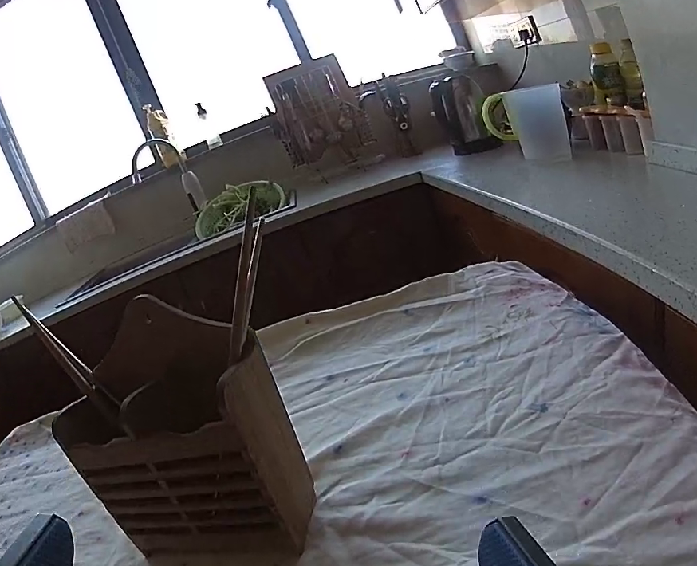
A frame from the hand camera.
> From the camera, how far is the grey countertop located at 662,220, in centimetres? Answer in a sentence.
Along the camera's viewing axis, the grey countertop located at 662,220 is 50.1cm out.
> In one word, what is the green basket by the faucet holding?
Vegetables
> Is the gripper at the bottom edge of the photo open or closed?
Open, jaws apart
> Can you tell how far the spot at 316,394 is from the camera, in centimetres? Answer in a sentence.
The depth of the spot at 316,394 is 48.6cm.
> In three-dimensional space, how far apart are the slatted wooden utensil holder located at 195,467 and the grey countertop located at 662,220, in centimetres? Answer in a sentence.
A string stretched from the slatted wooden utensil holder located at 195,467 to the grey countertop located at 662,220 would measure 56.0cm.
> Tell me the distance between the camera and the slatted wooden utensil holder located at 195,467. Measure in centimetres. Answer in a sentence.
The camera's distance to the slatted wooden utensil holder located at 195,467 comes out to 27.4cm.
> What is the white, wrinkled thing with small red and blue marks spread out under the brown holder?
It is a tablecloth.
